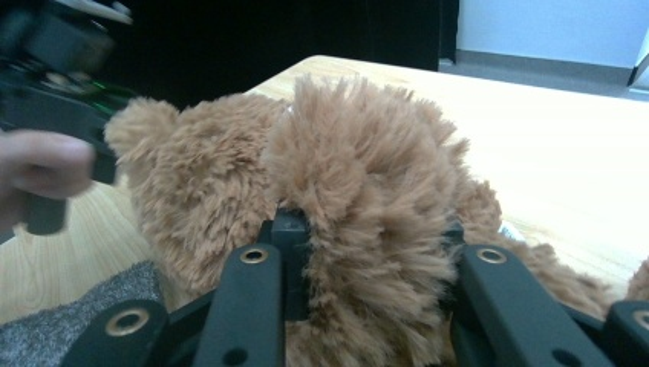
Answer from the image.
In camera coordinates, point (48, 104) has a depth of twenty centimetres.
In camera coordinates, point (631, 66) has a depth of one hundred thirty-four centimetres.
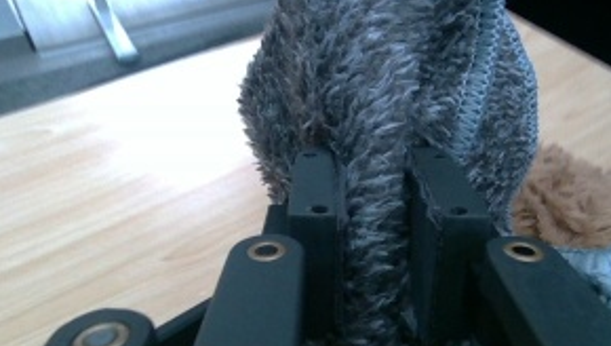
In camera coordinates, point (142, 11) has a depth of one hundred eighty-four centimetres.
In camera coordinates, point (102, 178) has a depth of thirty-six centimetres.
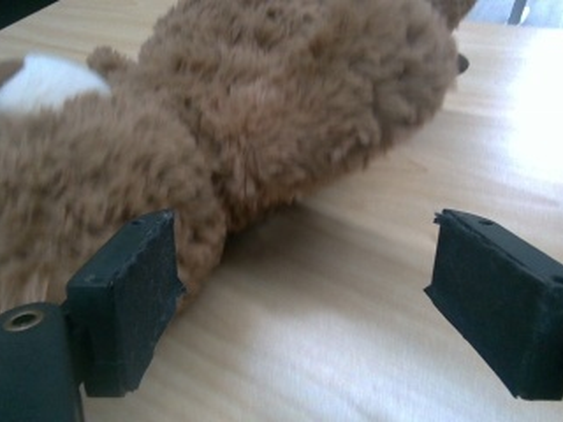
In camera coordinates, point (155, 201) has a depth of fifteen centimetres.
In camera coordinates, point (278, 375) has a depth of seventeen centimetres.
